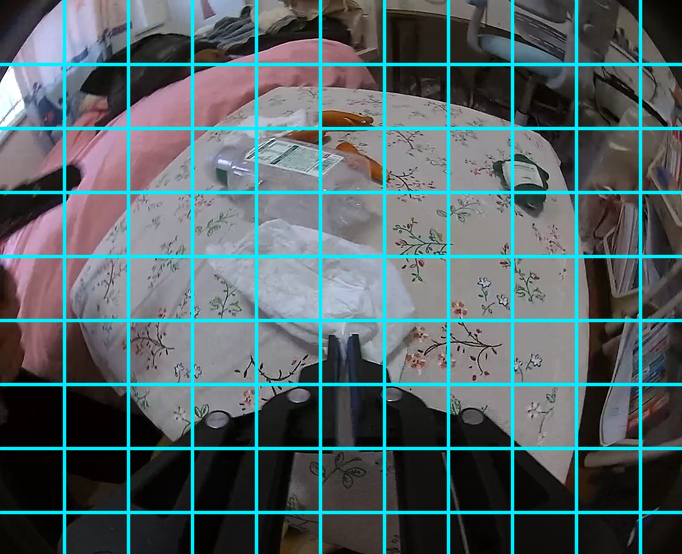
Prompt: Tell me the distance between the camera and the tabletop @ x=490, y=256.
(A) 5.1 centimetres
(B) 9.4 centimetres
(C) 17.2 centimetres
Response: C

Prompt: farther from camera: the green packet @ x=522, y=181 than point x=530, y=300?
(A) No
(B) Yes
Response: B

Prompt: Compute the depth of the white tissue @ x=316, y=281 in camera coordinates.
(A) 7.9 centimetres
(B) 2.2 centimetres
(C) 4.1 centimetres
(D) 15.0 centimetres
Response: D

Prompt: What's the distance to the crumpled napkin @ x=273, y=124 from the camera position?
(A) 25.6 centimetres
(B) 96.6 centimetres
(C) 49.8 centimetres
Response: A

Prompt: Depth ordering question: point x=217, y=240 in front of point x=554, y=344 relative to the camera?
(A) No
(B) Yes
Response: A

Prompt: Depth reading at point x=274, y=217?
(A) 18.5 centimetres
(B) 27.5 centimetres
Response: A

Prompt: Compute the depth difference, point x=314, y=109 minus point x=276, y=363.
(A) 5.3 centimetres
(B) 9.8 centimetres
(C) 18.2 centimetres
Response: C

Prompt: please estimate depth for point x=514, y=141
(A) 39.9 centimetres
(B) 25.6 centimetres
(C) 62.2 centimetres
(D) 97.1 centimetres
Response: B

